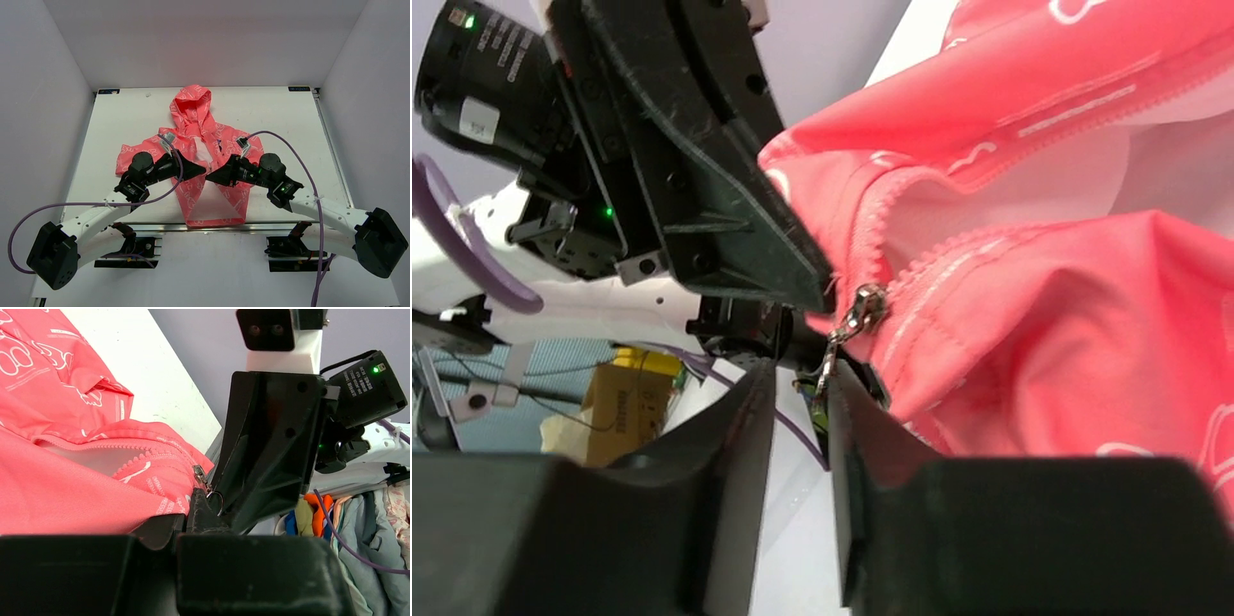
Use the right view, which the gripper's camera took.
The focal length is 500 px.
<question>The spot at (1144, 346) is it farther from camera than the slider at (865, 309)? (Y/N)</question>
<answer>N</answer>
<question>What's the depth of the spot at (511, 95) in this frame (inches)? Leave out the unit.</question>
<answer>8.7</answer>
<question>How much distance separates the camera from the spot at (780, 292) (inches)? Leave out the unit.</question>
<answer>6.2</answer>
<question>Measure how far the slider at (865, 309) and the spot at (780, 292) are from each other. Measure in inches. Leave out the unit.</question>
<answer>1.7</answer>
